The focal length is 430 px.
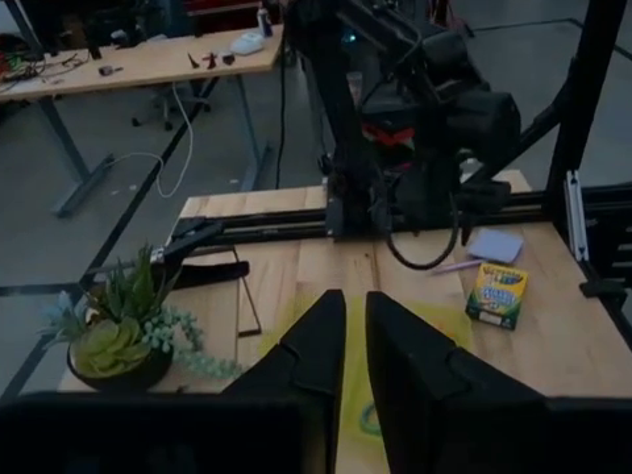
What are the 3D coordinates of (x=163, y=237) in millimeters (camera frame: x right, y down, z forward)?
(-866, 4, 2440)

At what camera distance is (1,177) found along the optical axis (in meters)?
3.421

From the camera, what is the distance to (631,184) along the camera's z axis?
2.661 ft

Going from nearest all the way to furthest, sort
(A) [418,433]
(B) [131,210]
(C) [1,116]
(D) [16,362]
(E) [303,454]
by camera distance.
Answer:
1. (E) [303,454]
2. (A) [418,433]
3. (D) [16,362]
4. (B) [131,210]
5. (C) [1,116]

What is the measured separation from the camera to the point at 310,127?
3225 millimetres

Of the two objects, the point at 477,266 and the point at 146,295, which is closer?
the point at 146,295

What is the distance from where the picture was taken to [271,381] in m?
0.062

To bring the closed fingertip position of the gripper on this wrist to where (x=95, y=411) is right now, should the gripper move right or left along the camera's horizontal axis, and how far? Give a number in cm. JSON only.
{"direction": "left", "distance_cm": 2.9}

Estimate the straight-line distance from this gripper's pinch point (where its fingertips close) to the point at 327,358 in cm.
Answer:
4.1

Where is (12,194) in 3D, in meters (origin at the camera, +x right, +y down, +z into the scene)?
(-2.234, -0.315, 3.148)

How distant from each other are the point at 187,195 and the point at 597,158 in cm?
250.3

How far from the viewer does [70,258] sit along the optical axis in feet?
7.977

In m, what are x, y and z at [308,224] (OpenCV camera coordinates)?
(-0.015, -0.025, 0.871)

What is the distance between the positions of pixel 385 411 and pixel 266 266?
729 millimetres

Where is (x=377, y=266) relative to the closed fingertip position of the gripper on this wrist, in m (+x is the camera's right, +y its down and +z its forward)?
(0.098, 0.033, 0.659)

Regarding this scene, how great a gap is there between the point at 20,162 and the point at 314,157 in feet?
8.429

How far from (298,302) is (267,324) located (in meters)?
0.063

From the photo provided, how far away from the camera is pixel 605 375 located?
546 mm

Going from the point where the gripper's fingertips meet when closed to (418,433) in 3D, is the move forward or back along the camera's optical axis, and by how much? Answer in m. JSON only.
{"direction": "back", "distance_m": 0.040}

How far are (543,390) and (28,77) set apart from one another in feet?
9.780

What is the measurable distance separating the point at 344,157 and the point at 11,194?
10.948 ft

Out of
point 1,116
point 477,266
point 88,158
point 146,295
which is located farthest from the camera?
point 1,116

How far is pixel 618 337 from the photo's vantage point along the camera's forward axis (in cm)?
58.7

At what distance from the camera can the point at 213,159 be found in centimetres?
307.8

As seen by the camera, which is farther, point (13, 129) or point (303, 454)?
point (13, 129)

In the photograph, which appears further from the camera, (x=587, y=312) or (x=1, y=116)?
(x=1, y=116)

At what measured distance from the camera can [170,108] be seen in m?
3.909
